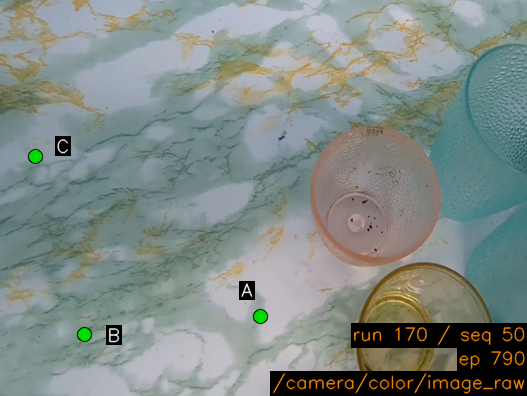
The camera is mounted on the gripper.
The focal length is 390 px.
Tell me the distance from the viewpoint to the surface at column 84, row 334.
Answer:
11.1 in
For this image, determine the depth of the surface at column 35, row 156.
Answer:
12.4 in
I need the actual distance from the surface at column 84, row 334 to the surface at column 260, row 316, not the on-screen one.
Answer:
4.0 in
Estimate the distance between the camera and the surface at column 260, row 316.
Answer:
10.8 in
